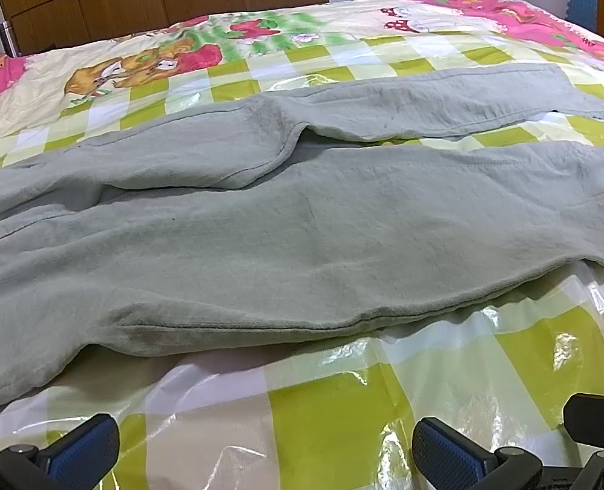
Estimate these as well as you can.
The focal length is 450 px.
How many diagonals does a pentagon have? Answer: A pentagon has five diagonals.
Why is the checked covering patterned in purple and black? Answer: It isn't purple and black; its checks are yellow-green and whitish.
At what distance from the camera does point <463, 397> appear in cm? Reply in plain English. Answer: Looks like 17.2 centimetres.
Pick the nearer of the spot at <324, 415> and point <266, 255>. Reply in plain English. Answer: The spot at <324, 415>.
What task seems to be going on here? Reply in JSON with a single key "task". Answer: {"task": "handling or folding a garment laid out flat"}
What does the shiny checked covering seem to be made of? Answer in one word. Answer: Plastic
